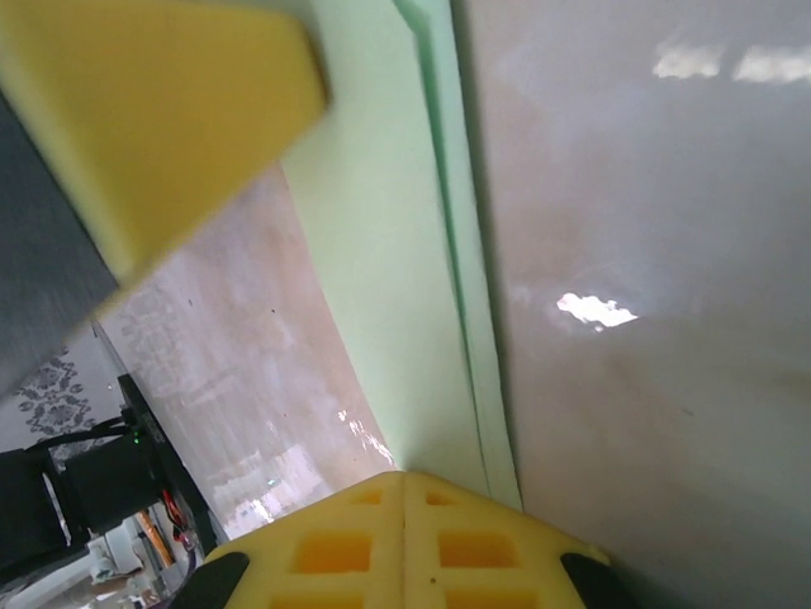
Input: In your own frame, how far and which ways do you need to move to touch the paper near [393, 292], in centimetres?
Output: Looks like 0.3 cm left, 4.1 cm up and 0.4 cm forward.
